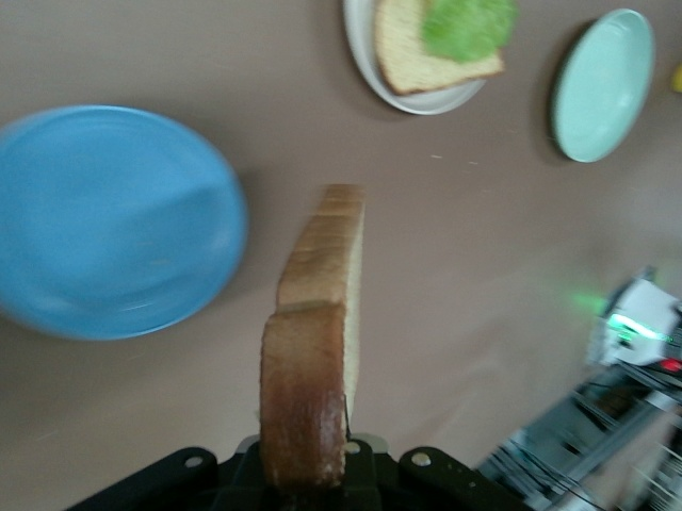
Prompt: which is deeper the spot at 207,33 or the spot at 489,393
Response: spot at 489,393

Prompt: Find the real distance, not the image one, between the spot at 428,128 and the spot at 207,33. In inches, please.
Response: 10.3

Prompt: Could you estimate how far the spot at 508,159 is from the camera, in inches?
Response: 22.6

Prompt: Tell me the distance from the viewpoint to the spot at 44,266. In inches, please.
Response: 13.2

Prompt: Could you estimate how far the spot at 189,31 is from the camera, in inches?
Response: 13.0

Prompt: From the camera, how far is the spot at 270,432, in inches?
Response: 3.8

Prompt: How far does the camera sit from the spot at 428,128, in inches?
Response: 19.2

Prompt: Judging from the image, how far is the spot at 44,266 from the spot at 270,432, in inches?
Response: 13.1

